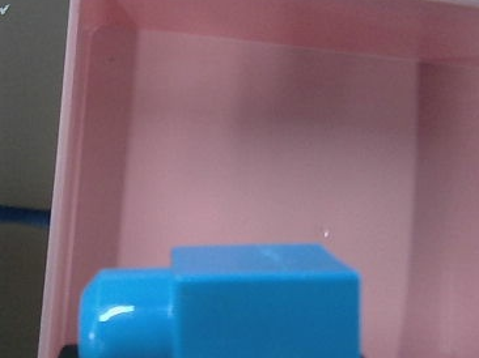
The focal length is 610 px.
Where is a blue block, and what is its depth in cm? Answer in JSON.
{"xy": [248, 328], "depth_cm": 12.6}
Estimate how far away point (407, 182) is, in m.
0.39
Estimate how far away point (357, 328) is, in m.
0.13
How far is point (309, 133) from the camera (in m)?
0.38
